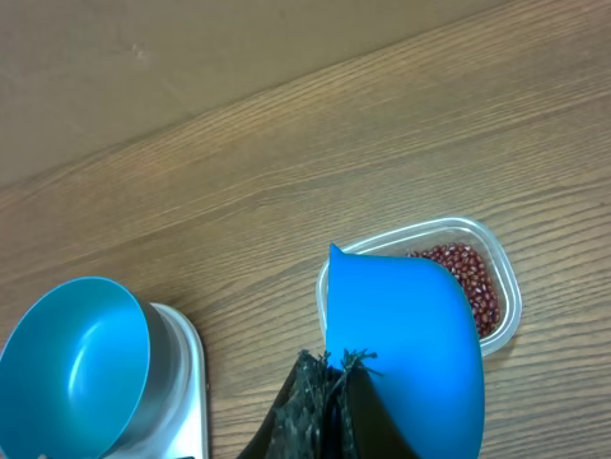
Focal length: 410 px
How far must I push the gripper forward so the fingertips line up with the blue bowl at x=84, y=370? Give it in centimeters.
Roughly 25.4 centimeters

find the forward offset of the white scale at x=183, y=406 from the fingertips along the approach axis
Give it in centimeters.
Roughly 22.1 centimeters

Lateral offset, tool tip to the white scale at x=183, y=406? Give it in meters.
Left 0.155 meters

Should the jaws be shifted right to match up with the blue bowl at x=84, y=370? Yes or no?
No

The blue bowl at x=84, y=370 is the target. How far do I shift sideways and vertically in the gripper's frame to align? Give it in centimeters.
Left 26.9 centimeters and down 24.3 centimeters

